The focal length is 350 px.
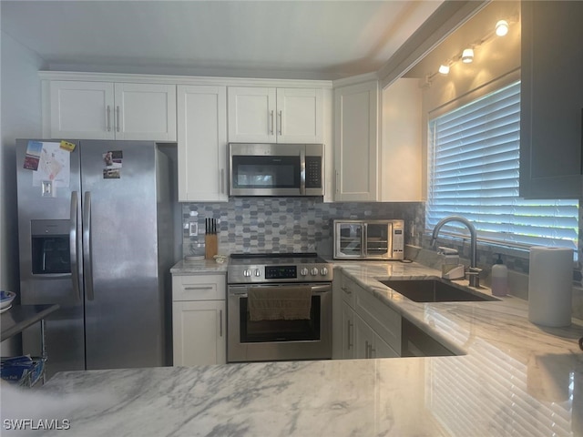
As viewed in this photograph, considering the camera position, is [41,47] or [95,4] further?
[41,47]

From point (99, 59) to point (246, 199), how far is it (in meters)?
1.57

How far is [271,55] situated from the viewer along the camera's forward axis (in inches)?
105

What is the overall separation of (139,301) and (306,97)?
1.96 meters

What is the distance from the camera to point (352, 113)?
2.78m

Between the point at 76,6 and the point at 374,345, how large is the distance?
8.21 ft

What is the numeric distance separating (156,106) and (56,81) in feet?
2.37

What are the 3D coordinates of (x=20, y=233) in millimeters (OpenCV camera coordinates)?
(-1703, 94, 2219)

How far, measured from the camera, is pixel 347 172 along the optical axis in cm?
281

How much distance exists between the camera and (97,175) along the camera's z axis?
2.31 m

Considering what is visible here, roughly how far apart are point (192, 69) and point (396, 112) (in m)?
1.72

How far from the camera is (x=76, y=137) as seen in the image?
261 cm

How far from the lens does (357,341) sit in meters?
2.17

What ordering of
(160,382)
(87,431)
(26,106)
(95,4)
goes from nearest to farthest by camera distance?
(87,431) → (160,382) → (95,4) → (26,106)

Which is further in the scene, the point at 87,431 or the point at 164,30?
the point at 164,30

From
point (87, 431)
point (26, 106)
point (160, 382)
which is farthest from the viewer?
point (26, 106)

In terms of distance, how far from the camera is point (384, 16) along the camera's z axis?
2102mm

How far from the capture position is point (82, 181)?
2.29 meters

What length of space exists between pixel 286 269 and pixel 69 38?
2176 mm

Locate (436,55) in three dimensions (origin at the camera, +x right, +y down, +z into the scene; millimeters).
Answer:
(851, -953, 2068)

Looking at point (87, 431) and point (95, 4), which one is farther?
point (95, 4)

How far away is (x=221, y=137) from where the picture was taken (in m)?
2.76

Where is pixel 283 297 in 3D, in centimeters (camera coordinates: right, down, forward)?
(-5, 56, 249)
